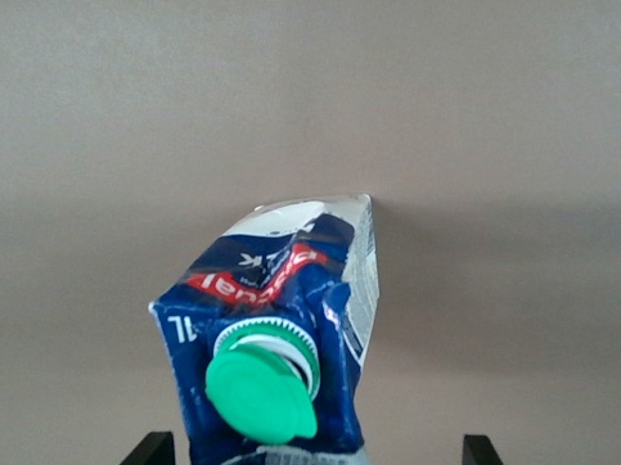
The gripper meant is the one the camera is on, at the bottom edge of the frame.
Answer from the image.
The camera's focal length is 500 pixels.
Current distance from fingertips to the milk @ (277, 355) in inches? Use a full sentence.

Measured at the fingertips, my distance to the milk @ (277, 355) is 2.0 in.

